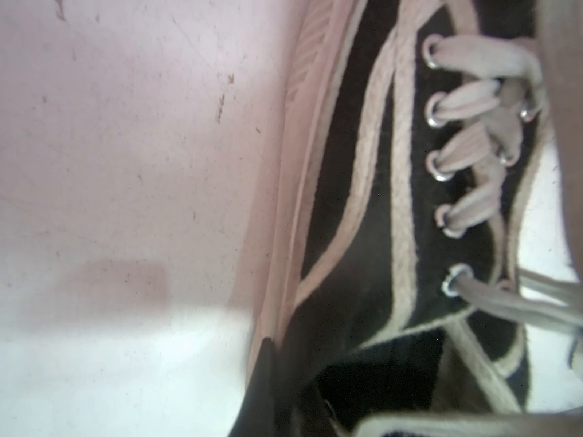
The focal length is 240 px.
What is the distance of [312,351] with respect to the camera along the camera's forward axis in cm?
7.2

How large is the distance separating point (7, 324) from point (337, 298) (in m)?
0.127

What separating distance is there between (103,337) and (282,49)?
136 millimetres

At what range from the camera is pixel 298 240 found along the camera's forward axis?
0.261 feet

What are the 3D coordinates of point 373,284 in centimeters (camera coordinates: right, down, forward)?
(2.3, 1.7, 7.1)

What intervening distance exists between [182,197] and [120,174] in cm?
2.3

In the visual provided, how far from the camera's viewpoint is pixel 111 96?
8.1 centimetres

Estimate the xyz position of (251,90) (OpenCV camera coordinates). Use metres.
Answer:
(-0.016, -0.047, 0.095)

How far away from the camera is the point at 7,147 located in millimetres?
75

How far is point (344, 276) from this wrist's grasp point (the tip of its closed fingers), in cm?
4.6

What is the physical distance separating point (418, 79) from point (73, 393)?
17.5 centimetres

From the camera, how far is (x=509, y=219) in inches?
2.98

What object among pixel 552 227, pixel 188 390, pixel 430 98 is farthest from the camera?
pixel 552 227

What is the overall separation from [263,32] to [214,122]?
0.037m

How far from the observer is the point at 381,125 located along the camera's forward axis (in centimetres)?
6.8

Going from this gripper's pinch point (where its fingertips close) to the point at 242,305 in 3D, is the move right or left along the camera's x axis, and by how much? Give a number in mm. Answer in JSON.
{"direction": "left", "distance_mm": 18}

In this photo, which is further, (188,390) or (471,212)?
(188,390)

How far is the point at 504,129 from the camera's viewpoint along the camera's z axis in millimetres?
71

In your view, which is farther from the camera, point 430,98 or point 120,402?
point 120,402

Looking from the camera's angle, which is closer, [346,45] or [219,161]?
[346,45]

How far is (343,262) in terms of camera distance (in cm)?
7.2

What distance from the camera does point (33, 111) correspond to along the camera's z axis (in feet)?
0.247

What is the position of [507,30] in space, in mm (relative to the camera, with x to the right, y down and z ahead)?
(57, -47, 67)

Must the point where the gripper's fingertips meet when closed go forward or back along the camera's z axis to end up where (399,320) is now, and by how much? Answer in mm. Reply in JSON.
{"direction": "back", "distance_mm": 25}

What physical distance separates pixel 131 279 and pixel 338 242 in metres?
0.088

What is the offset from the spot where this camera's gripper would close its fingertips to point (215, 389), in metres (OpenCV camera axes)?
(-0.034, 0.036, 0.033)

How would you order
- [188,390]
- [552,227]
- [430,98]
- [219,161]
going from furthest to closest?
[552,227], [188,390], [219,161], [430,98]
